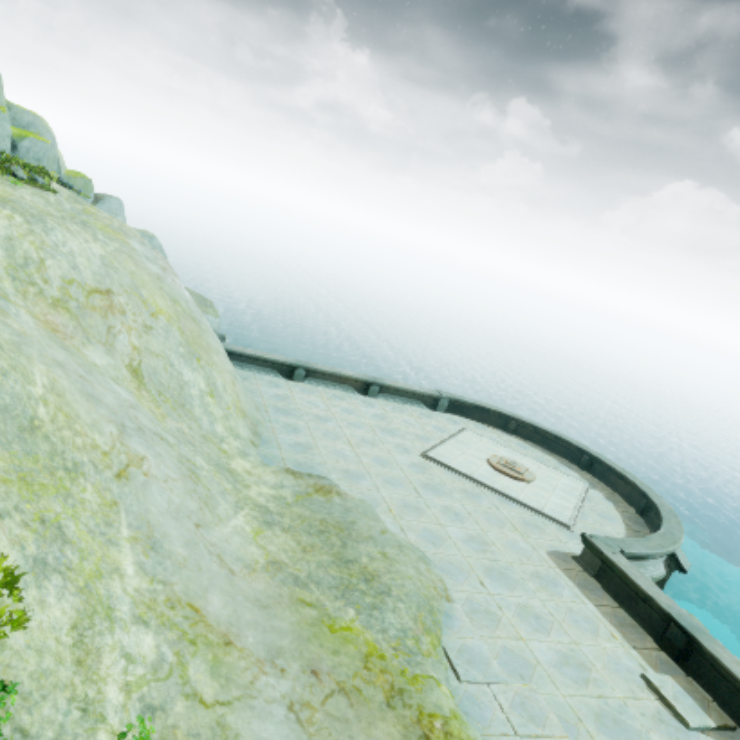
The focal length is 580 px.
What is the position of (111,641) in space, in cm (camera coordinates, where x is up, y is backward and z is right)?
(-377, -777, -362)

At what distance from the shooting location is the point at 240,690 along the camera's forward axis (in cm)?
856

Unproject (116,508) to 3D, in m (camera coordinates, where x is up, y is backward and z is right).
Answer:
(-2.40, -9.72, -4.43)

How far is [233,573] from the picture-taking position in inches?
426

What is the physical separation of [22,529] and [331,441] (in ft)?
44.4

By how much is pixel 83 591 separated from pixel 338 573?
5.70 m

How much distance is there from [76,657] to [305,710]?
3483mm

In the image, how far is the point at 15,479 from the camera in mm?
7941

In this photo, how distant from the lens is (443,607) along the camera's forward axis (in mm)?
13163

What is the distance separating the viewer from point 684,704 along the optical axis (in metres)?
12.9

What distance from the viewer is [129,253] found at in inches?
736

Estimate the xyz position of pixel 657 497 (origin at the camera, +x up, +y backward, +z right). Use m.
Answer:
(-5.02, -23.90, 11.25)

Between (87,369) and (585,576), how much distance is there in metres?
14.7

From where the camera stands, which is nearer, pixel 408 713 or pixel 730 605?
pixel 408 713

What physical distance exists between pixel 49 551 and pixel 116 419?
3.84 metres

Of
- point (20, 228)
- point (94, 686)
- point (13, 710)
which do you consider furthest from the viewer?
point (20, 228)

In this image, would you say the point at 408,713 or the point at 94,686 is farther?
the point at 408,713

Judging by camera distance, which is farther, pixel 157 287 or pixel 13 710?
pixel 157 287

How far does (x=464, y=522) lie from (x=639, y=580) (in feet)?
15.8

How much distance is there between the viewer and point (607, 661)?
13.7 metres

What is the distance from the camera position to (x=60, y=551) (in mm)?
7937

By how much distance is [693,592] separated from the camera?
5037 cm

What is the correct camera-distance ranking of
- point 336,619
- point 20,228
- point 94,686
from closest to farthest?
point 94,686, point 336,619, point 20,228
